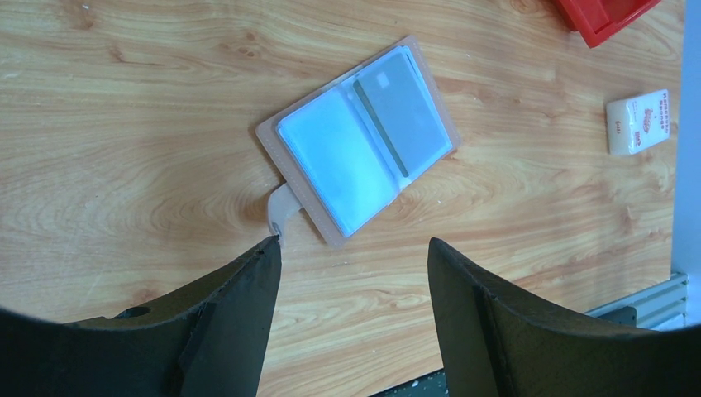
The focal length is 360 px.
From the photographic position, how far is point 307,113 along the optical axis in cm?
24.3

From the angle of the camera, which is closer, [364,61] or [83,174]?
[83,174]

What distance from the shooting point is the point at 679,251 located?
0.61m

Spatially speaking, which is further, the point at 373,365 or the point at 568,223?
the point at 568,223

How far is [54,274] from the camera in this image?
19.0cm

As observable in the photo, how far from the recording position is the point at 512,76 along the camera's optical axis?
365mm

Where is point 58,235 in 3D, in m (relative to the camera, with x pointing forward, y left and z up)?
(0.190, 0.161, -0.018)

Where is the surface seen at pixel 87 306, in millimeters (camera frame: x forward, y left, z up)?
(199, 152, -59)

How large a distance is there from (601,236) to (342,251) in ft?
1.28

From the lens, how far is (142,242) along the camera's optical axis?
0.21m

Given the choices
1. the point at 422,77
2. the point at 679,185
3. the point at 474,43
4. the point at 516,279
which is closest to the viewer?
the point at 422,77

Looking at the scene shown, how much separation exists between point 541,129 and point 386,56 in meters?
0.22

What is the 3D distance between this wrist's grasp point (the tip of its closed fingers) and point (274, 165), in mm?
121

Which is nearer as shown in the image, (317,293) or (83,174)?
(83,174)

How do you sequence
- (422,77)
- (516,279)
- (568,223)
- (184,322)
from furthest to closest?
(568,223) → (516,279) → (422,77) → (184,322)

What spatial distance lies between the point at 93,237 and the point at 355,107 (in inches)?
7.22

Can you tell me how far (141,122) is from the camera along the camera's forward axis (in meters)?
0.21

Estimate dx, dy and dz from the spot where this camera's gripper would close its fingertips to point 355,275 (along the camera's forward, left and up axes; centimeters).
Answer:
(13.7, -0.1, -4.2)

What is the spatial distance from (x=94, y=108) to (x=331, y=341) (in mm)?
219

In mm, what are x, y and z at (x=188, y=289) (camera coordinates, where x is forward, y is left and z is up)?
(90, 43, -22)

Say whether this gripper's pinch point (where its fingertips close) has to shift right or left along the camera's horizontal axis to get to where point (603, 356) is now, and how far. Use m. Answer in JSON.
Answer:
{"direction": "right", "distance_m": 0.033}

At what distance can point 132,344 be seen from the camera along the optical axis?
0.164 ft

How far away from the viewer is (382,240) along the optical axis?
0.30 meters

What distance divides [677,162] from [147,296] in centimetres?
76.6

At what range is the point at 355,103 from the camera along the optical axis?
0.26 m

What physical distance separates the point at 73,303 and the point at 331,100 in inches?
7.77

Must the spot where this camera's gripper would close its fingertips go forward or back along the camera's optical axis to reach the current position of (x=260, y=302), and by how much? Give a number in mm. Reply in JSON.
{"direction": "back", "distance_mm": 34}
